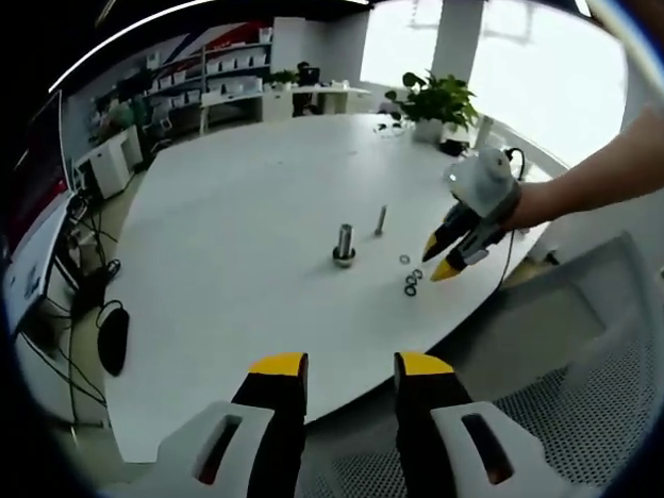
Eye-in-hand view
Q1. Point to a loose bolt.
A1. [381, 219]

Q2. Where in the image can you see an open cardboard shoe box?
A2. I don't see the open cardboard shoe box anywhere in the frame.

Q3. Point [380, 178] or the potted plant seen at [431, 101]: which one is farther away from the camera? Reply in plain English.
A3. My answer is the potted plant seen at [431, 101].

Q4. At which pixel can you see an upright threaded stud, and how far away, in m?
A4. [344, 245], 0.321 meters

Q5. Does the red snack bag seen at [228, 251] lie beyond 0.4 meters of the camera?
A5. There isn't a red snack bag in this view.

